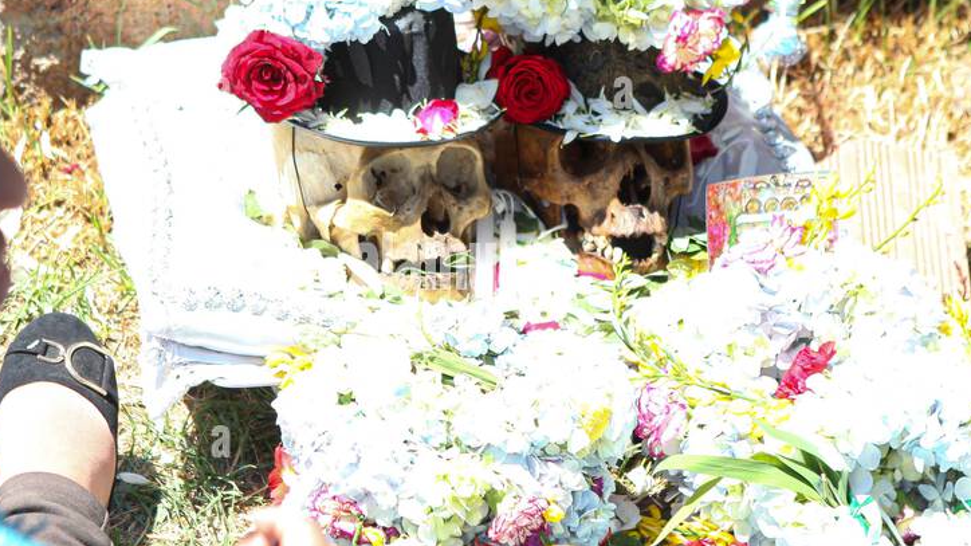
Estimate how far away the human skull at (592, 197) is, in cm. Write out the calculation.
Endpoints: (518, 186), (691, 186)
Physical size ≈ 32.1 cm
Size in the image = 691 − 518 = 173 px
Focal length ≈ 1400 px
Distance from the camera = focal length × physical size ÷ size in the image = 1400 × 32.1 ÷ 173 = 259.8 cm
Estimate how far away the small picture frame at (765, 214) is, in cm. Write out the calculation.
Endpoints: (705, 194), (823, 178)
Physical size ≈ 22.1 cm
Size in the image = √((823 − 705)² + (194 − 178)²) = 119 px
Distance from the camera = focal length × physical size ÷ size in the image = 1400 × 22.1 ÷ 119 = 260.0 cm
